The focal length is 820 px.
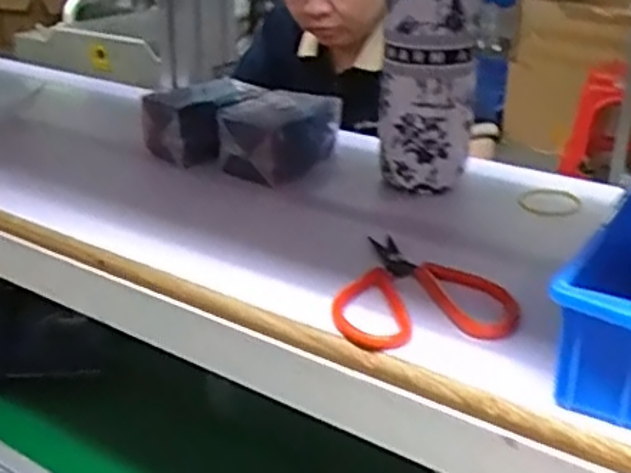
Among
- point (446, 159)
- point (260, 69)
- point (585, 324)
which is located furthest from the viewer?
point (260, 69)

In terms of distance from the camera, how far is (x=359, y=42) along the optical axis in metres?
1.135

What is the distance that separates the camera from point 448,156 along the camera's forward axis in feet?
1.912

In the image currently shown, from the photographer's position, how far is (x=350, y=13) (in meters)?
1.083

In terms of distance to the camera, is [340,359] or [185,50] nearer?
[340,359]

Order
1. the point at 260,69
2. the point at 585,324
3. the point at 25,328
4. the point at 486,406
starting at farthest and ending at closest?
the point at 260,69
the point at 25,328
the point at 486,406
the point at 585,324

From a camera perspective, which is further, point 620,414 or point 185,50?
point 185,50

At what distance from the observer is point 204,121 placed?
621 mm

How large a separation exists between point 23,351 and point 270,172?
35.3cm

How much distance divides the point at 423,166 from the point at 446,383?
0.220 metres

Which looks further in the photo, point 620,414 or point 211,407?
point 211,407

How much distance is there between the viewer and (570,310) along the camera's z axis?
0.343 meters

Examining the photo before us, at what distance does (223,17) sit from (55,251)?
15.60 inches

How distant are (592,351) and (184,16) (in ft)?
1.864

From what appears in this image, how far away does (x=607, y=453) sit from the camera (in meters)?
0.356

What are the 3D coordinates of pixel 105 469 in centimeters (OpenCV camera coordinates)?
(-17.6, 19.5, 68.6)

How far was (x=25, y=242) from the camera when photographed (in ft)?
1.768

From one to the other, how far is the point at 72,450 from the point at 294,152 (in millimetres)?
334

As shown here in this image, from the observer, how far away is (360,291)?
46.5 centimetres

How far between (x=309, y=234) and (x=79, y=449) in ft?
0.989

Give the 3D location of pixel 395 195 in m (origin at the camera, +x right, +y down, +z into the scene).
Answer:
(0.058, -0.030, 0.599)

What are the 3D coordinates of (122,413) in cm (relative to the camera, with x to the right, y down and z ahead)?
(-19.7, 18.1, 83.6)

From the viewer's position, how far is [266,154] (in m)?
0.594
